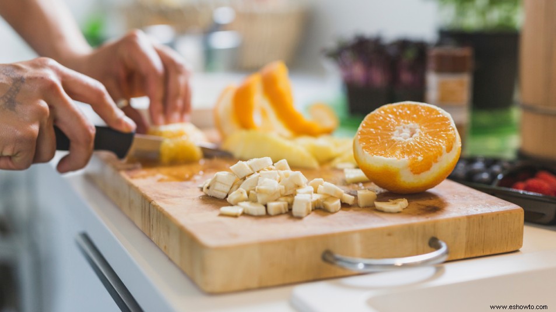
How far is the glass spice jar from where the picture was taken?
I'd estimate 938 mm.
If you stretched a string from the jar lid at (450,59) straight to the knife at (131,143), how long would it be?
Close to 351 mm.
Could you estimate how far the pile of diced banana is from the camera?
Approximately 650 mm.
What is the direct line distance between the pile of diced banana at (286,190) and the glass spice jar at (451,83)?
Somewhere around 347 mm.
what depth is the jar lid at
Maybe 938 mm.
